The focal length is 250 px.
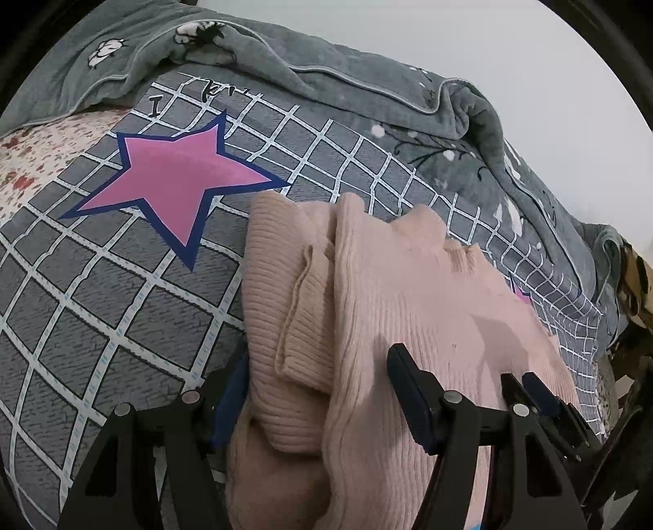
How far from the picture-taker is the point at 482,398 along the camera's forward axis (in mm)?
120

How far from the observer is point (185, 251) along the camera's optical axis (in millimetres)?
132

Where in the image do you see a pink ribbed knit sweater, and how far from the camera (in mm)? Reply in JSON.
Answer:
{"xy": [408, 285], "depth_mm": 156}

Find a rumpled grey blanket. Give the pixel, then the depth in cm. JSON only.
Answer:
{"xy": [367, 73], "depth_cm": 26.4}

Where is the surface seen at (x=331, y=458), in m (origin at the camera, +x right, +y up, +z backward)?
(0.003, -0.064, -0.075)

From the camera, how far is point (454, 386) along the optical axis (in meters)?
0.115

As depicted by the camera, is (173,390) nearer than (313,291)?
Yes

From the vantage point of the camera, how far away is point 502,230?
0.317 m

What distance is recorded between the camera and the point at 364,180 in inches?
10.82

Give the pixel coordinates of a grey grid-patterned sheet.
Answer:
[102, 306]

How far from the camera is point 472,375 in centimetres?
12.5

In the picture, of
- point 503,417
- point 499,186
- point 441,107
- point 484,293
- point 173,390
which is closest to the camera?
point 503,417

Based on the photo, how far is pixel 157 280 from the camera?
11.3cm

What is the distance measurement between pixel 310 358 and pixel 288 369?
0.011 meters

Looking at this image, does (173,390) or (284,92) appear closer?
(173,390)

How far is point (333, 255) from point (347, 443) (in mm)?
95

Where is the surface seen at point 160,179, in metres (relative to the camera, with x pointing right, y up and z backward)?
(-0.125, 0.080, -0.152)

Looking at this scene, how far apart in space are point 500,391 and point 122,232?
289 millimetres

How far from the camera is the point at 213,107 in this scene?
0.199 m

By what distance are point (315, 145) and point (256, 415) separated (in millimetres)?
259
